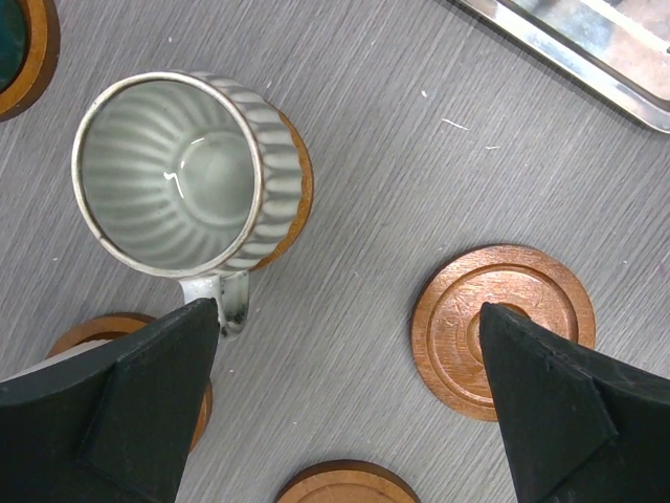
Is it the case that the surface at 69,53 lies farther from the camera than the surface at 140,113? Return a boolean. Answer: True
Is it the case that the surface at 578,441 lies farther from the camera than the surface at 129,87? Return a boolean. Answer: False
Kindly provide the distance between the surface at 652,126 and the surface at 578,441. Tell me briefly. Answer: The estimated distance from the surface at 578,441 to the surface at 652,126 is 23.3 centimeters.
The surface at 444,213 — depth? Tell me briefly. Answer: The surface at 444,213 appears at a camera distance of 26.9 centimeters.
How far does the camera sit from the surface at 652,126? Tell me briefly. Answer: The z-distance from the camera to the surface at 652,126 is 24.3 centimeters.
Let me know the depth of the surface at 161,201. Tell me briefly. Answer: Along the camera's viewing axis, the surface at 161,201 is 25.4 centimeters out.
